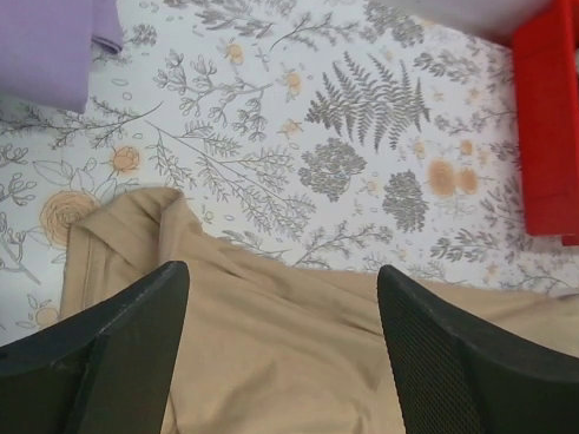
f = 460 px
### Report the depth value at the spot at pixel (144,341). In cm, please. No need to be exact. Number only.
11

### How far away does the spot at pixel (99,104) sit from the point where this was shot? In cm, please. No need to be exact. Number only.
33

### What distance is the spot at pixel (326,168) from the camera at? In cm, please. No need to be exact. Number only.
42

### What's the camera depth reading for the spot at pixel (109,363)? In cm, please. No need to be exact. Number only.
9

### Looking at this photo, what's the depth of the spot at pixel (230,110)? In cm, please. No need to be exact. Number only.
38

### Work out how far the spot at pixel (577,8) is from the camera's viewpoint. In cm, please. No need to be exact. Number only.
53

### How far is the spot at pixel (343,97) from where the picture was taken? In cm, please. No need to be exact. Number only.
44

